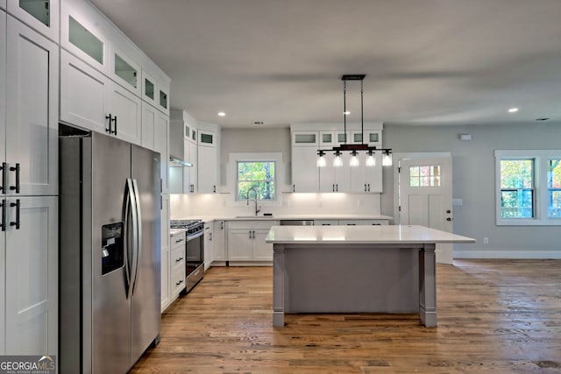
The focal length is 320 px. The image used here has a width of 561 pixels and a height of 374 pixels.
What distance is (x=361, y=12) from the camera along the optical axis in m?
2.21

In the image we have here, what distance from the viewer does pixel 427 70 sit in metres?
3.27

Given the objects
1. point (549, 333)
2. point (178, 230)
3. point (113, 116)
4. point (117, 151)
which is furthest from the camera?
point (178, 230)

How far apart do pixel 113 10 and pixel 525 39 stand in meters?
3.23

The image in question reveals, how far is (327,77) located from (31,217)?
2.89 m

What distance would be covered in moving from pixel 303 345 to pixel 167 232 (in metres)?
1.80

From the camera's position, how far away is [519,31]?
250 centimetres

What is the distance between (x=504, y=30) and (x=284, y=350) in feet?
10.2

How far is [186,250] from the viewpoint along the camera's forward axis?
4027mm

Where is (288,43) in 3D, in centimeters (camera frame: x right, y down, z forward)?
(7, -121, 266)

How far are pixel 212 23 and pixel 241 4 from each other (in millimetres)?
335

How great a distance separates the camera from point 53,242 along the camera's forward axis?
173cm

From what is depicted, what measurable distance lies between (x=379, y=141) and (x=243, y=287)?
3.49 m

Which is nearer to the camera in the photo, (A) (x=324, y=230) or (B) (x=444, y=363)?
(B) (x=444, y=363)

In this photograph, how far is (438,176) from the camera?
18.6 ft

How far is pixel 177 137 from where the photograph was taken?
4.77 metres

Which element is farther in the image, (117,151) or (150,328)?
(150,328)

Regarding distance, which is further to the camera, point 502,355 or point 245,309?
point 245,309

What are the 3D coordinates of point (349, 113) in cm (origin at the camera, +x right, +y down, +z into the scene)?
(110, -117, 502)

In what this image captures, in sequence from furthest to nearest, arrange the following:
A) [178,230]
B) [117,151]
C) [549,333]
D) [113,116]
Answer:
1. [178,230]
2. [549,333]
3. [113,116]
4. [117,151]

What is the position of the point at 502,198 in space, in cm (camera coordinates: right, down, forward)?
(424, 22, 601)

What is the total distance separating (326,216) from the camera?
5.59 metres

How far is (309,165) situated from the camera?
5793mm
